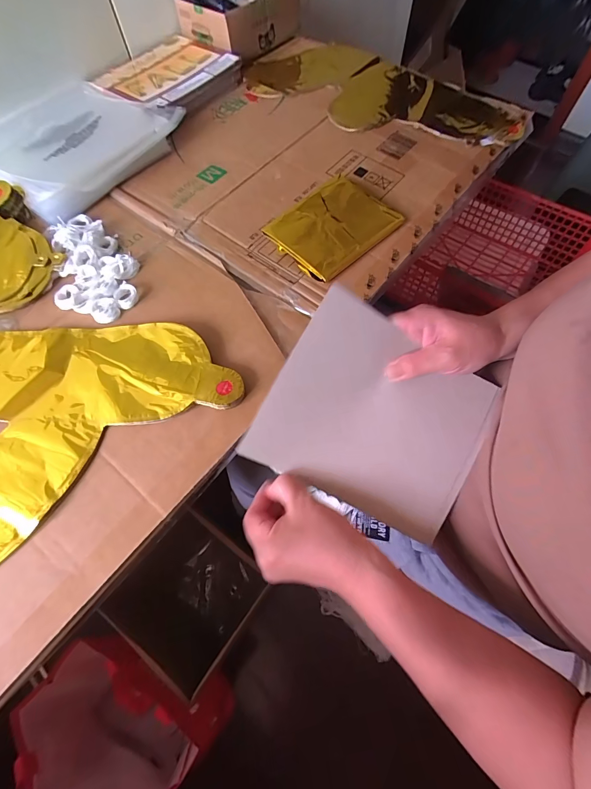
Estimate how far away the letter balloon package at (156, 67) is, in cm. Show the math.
Edge pixels: (90, 84), (239, 59)
Real size ≈ 25.0 cm
Size in the image = √((239 − 90)² + (84 − 59)²) = 151 px
Focal length ≈ 350 px
Depth = focal length × real size / size in the image = 350 × 25.0 / 151 = 57.9 cm
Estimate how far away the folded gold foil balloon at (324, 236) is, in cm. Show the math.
Edge pixels: (297, 266), (380, 200)
Real size ≈ 13.1 cm
Size in the image = √((380 − 297)² + (266 − 200)²) = 106 px
Depth = focal length × real size / size in the image = 350 × 13.1 / 106 = 43.3 cm
